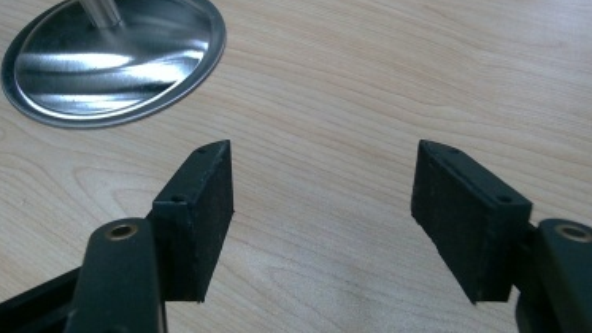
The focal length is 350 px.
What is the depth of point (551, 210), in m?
0.168
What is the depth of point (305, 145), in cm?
19.0
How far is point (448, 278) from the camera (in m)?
0.150
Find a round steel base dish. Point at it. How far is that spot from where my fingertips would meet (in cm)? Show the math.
Where the fingertips would meet: at (321, 162), depth ≈ 11.2 cm
Round steel base dish: at (91, 76), depth ≈ 21.2 cm
Forward = object depth − fingertip depth = 21.2 − 11.2 = 10.0 cm
Right of the fingertips ≈ -13.5 cm
Down from the fingertips ≈ -4.7 cm
Distance = √(forward² + right² + down²) = √(10.0² + (-13.5)² + (-4.7)²) = 17.4 cm
